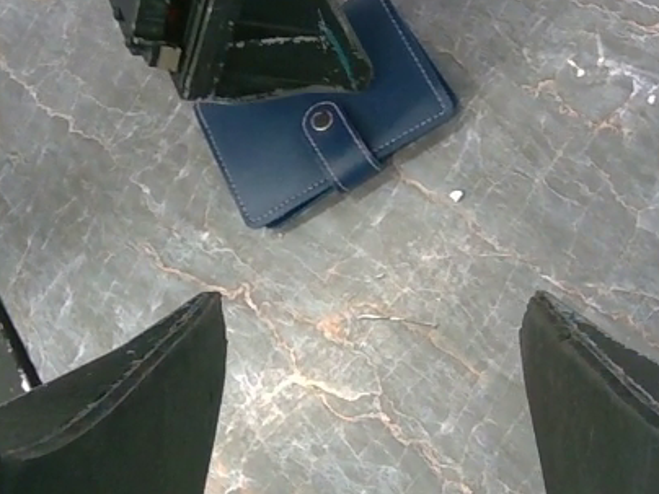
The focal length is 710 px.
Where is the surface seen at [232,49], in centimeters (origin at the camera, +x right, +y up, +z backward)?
(-3.4, 7.1, -25.3)

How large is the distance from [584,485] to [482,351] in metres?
0.184

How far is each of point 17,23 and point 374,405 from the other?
302 millimetres

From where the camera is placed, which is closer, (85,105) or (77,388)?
(77,388)

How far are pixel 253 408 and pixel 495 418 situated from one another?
0.105 metres

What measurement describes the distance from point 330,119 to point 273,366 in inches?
4.36

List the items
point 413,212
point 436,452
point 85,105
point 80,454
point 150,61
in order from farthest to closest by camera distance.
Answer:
point 85,105, point 413,212, point 436,452, point 150,61, point 80,454

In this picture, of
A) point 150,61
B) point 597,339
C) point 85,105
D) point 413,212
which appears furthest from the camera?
point 85,105

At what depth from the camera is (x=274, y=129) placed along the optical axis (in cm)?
31.7

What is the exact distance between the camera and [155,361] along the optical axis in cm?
10.6

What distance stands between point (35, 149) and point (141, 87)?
69 millimetres

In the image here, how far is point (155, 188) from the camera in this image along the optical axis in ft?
1.168

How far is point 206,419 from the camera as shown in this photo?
13.4cm

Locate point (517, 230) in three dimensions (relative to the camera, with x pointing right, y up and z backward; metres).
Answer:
(0.079, 0.007, -0.288)

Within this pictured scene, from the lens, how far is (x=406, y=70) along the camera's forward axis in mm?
303

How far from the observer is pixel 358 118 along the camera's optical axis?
30.7 cm

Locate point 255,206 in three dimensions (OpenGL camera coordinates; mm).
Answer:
(-32, 18, -316)

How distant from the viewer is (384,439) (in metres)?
0.291

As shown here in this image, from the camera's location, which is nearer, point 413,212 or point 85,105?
point 413,212

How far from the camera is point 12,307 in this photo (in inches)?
14.63

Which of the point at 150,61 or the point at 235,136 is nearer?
the point at 150,61

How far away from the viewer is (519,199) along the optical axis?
0.954ft

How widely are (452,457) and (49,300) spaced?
0.214 metres
